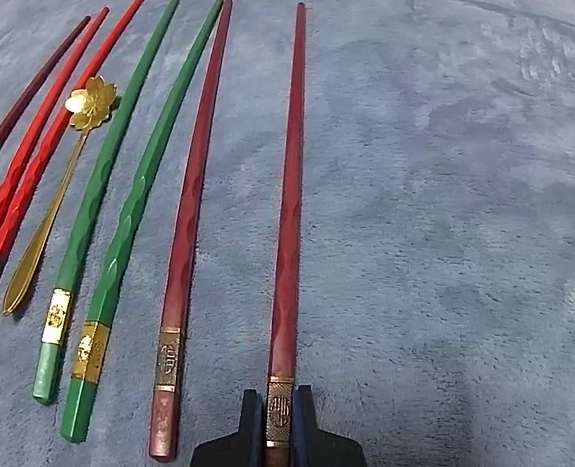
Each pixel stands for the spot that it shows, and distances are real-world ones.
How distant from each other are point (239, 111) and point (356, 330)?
10.8cm

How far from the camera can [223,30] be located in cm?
22.3

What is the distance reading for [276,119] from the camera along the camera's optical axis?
0.182 meters

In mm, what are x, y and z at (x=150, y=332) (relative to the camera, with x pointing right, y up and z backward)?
(-45, -31, -138)

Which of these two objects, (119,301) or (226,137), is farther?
(226,137)

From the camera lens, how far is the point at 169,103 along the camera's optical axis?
0.632 feet

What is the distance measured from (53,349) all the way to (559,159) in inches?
8.07

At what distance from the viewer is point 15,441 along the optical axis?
121 millimetres

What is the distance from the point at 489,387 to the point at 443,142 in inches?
3.76

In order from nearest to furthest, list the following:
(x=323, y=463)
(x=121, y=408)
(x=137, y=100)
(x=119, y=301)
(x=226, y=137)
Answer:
(x=323, y=463)
(x=121, y=408)
(x=119, y=301)
(x=226, y=137)
(x=137, y=100)

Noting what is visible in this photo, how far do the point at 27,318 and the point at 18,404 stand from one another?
33mm

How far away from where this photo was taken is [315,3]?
0.233 m

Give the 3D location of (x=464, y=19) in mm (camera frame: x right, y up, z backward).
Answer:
(97, 122, -216)

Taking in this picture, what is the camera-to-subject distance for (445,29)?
0.211 metres

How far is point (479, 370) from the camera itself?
0.120 meters

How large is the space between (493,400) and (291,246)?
8.1 centimetres

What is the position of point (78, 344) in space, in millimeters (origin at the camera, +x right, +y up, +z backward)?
(-72, -37, -139)

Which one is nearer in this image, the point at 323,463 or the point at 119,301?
the point at 323,463

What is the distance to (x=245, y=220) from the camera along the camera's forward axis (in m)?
0.157

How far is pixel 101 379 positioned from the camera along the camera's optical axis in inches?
5.15

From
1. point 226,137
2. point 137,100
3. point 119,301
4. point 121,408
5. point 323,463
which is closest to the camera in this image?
point 323,463

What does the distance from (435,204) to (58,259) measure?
0.466 ft
